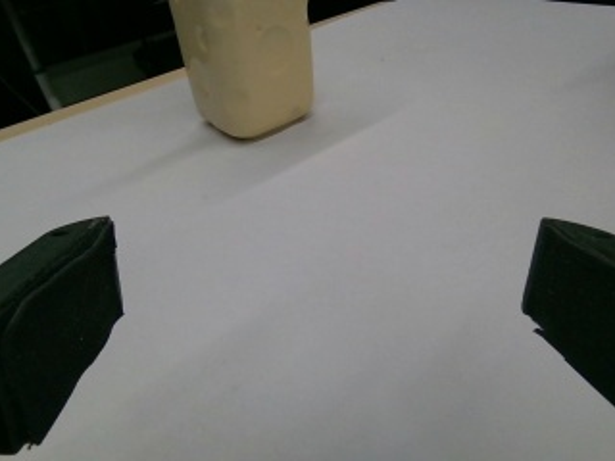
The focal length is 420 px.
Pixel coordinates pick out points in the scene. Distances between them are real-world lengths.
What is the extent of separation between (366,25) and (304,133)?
1.010 ft

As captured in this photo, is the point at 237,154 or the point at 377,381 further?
the point at 237,154

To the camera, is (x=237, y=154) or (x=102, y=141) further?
(x=102, y=141)

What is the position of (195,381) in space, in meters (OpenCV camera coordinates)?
(-0.046, 0.062, 0.169)

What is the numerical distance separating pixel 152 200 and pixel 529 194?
0.771 feet

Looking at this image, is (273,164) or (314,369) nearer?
(314,369)

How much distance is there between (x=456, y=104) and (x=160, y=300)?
28.2cm

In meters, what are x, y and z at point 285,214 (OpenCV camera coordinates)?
(-0.014, -0.010, 0.253)

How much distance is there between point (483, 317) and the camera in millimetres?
185

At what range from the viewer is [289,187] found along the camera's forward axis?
27.4 cm

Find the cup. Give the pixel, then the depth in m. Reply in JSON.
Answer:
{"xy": [252, 62], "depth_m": 0.287}

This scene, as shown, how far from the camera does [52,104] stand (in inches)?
57.67

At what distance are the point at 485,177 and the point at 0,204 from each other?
330mm

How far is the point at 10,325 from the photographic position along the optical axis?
60 mm

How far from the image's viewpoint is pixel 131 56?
150.5cm

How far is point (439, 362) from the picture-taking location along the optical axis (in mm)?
169

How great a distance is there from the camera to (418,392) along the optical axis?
16.0 centimetres

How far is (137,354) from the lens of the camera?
0.182 meters
